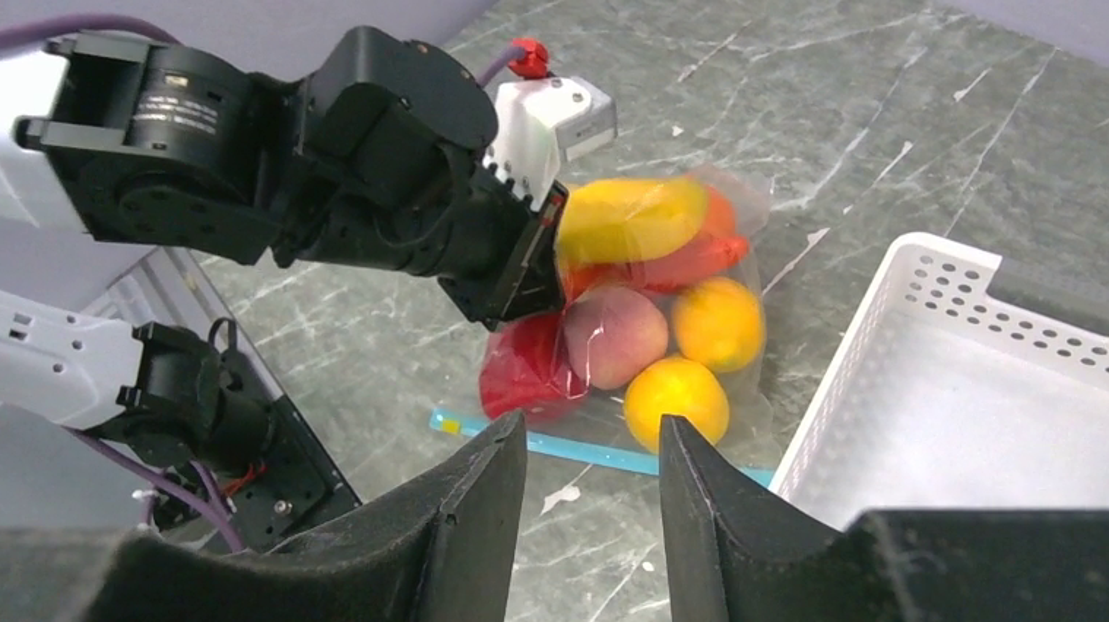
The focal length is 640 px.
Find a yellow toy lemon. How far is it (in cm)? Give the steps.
Location: (677, 387)
Edges: (625, 410), (724, 395)
Apparent size = sqrt((724 - 625)^2 + (410 - 395)^2) = 100 px
Actual size ≈ 6.9 cm
Distance = focal length * actual size / apparent size = 640 * 6.9 / 100 = 44.2 cm
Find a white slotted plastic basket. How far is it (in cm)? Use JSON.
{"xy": [1022, 393], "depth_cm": 44.1}
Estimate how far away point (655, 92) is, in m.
0.638
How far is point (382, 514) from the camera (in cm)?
8.6
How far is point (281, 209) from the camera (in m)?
0.278
